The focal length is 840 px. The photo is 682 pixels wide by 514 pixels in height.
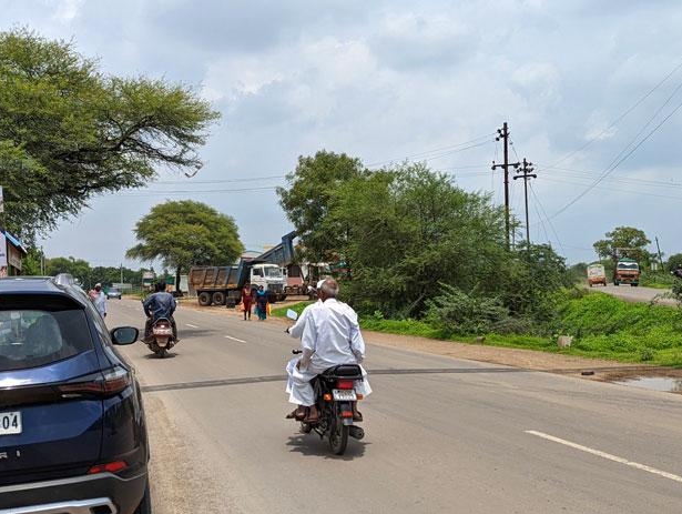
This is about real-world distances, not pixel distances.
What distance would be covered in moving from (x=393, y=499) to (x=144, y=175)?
26.3 meters

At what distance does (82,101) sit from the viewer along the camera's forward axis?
93.5ft

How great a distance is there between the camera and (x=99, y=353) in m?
4.78

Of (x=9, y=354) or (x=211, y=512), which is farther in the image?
(x=211, y=512)

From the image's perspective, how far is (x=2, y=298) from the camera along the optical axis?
4798 millimetres

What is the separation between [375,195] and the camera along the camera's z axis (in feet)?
113

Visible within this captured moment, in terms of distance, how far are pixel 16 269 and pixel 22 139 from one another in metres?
4.14

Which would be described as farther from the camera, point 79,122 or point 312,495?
point 79,122

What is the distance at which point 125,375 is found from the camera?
4896mm

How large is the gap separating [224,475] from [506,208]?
28722mm

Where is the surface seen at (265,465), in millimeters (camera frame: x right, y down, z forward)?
(-704, 1922, 7751)

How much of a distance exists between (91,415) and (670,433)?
6810 millimetres

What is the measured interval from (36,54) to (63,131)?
5.54 meters

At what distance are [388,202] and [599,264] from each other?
47.4 metres

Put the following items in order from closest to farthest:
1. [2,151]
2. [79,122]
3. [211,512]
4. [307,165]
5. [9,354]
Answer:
[9,354] < [211,512] < [2,151] < [79,122] < [307,165]

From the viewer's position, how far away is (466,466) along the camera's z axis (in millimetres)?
7518

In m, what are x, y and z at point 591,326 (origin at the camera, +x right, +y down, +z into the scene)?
(8.71, 2.42, 29.91)

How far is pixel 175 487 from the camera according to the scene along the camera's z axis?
6.94 meters

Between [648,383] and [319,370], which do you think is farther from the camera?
[648,383]

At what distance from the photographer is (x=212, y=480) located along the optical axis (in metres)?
7.21

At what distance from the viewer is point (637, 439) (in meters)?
8.85

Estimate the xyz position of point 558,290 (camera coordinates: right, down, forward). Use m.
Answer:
(8.29, 1.26, 32.74)

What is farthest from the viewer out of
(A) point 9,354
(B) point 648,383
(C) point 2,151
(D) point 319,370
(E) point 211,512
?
(C) point 2,151
